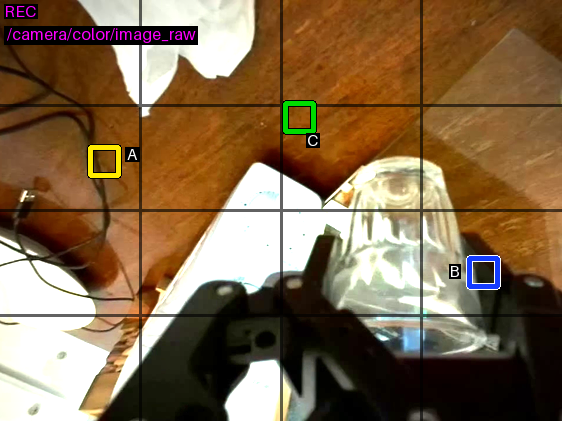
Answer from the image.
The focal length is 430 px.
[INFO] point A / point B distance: 336 mm
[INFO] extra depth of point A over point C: 81 mm
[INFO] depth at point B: 141 mm
